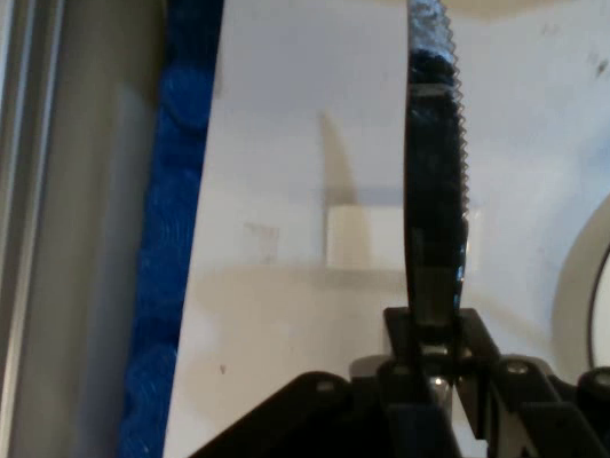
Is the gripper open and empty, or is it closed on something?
The gripper is closed on an object.
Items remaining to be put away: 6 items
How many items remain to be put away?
6 items
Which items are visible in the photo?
A serrated knife, a black gripper, a white surface, a small white rectangular object, blue material, and part of a round white object with a dark rim.
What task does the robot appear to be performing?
The gripper appears to be holding and moving a serrated knife above a white surface.
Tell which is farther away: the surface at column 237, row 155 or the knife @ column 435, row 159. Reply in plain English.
My answer is the surface at column 237, row 155.
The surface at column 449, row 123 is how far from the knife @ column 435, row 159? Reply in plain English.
My estimate is 0.9 centimeters.
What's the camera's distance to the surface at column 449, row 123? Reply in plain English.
Close to 15.8 centimeters.
